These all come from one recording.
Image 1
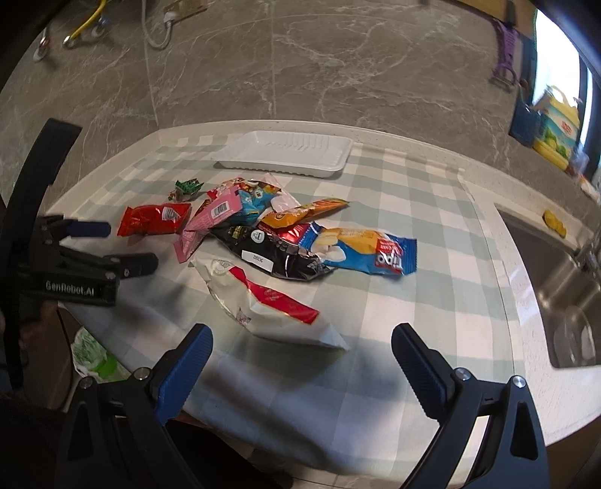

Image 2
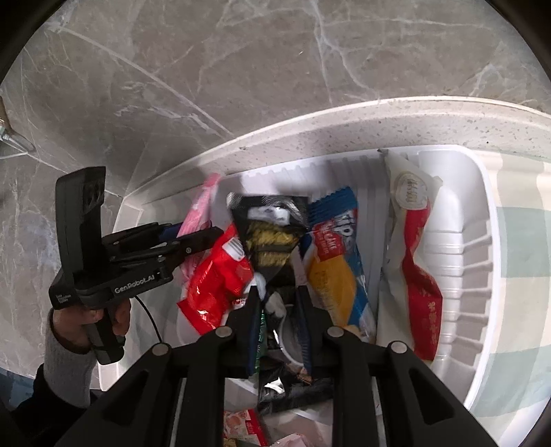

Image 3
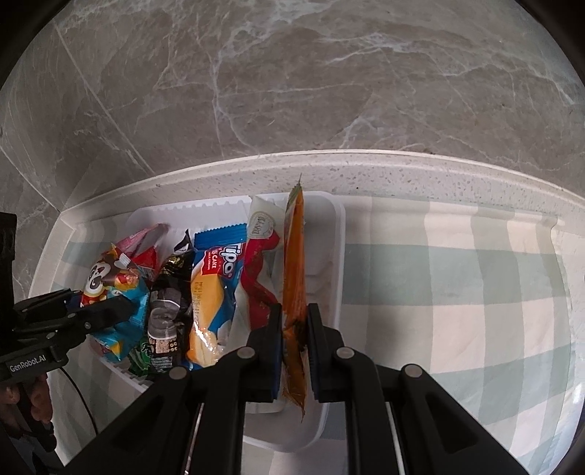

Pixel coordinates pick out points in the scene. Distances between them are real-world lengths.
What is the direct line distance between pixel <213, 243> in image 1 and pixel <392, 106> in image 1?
Approximately 0.480 m.
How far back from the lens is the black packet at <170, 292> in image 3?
Approximately 0.167 m.
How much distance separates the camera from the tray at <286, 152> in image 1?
Approximately 0.491 m.
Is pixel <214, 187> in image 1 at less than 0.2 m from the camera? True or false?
False.
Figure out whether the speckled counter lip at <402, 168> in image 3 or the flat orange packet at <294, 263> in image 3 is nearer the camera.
The flat orange packet.
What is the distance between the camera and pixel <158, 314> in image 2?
Approximately 0.289 m.
